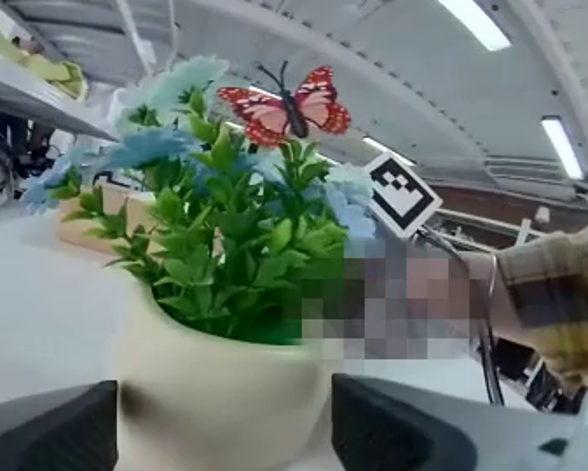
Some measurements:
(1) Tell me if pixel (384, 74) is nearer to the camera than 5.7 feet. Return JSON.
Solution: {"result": false}
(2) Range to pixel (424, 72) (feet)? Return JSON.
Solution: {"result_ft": 9.2}
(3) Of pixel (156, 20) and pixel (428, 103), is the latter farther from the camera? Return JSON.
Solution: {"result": true}
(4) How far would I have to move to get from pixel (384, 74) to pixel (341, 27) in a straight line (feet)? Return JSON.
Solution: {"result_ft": 2.8}
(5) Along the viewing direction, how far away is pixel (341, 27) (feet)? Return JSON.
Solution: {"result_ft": 8.1}
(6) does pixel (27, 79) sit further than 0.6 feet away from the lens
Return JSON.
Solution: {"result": true}
